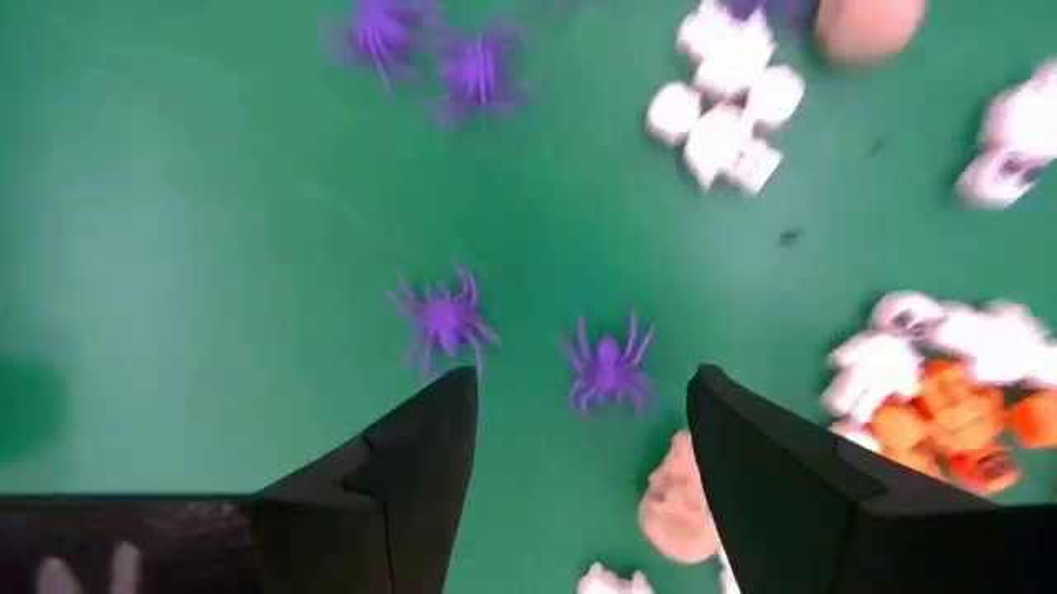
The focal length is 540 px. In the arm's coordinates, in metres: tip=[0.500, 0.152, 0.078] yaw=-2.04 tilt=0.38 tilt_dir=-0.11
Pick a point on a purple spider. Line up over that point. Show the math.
Purple spider: pixel (611, 378)
Spot straight below the gripper: (588, 362)
Offset right in the image: about 0.007 m
Offset up in the image: about -0.004 m
Image right, in the arm's axes = (cos(yaw), sin(yaw)) = (cos(-2.04), sin(-2.04)) = (-0.452, -0.892)
Image up, in the arm's axes = (-sin(yaw), cos(yaw)) = (0.892, -0.452)
Move = offset right * image right + offset up * image up = 0.007 * (-0.452, -0.892) + (-0.004) * (0.892, -0.452) = (-0.007, -0.004) m
New position = tip + move = (0.500, 0.152) + (-0.007, -0.004) = (0.493, 0.148) m
Distance to move = sqrt((-0.007)^2 + (-0.004)^2) = 0.008 m
Lined up before the move (within 0.02 m)? 0.008 < 0.02, so yes
